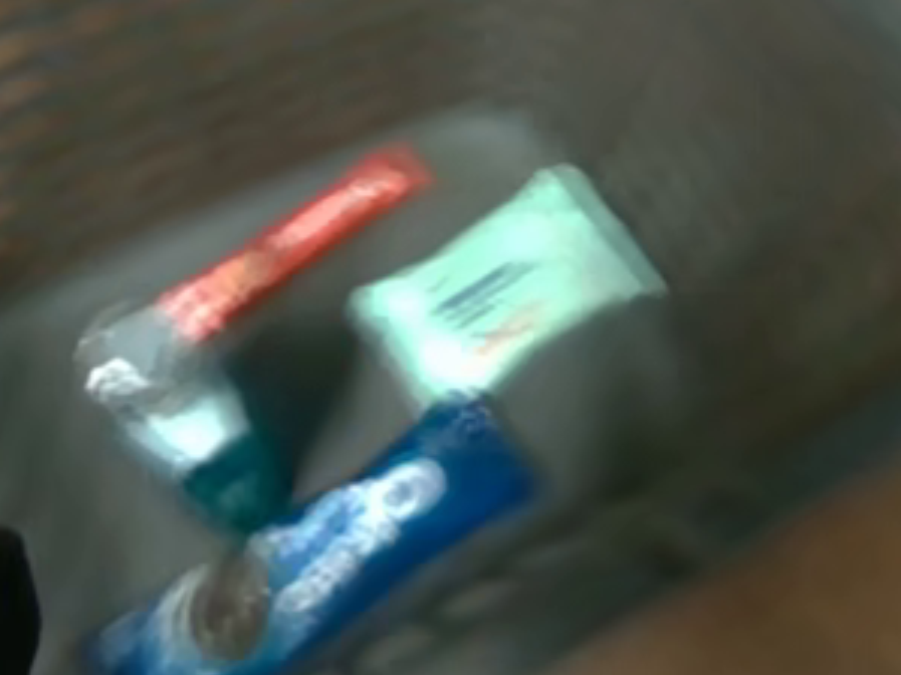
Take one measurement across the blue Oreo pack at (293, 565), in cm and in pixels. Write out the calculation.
Physical span ≈ 5.5 cm
Opposite edges: (265, 527), (341, 629)
Span in pixels = √((341 − 265)² + (629 − 527)²) = 127 px
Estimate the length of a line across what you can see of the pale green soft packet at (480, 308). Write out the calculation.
Physical span ≈ 13.9 cm
Opposite edges: (395, 364), (615, 222)
Span in pixels = √((615 − 395)² + (364 − 222)²) = 262 px
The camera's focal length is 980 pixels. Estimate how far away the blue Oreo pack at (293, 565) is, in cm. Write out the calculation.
Distance = focal length × physical span ÷ span in pixels = 980 × 5.5 ÷ 127 = 42.4 cm
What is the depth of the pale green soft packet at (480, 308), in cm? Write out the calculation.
Distance = focal length × physical span ÷ span in pixels = 980 × 13.9 ÷ 262 = 52.0 cm
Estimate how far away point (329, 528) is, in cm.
42.8
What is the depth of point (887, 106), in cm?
31.4
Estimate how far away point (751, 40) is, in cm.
36.1
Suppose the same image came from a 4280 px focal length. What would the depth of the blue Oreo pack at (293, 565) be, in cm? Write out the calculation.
Distance = focal length × physical span ÷ span in pixels = 4280 × 5.5 ÷ 127 = 185.4 cm
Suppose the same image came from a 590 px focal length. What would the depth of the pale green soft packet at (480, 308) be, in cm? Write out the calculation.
Distance = focal length × physical span ÷ span in pixels = 590 × 13.9 ÷ 262 = 31.3 cm
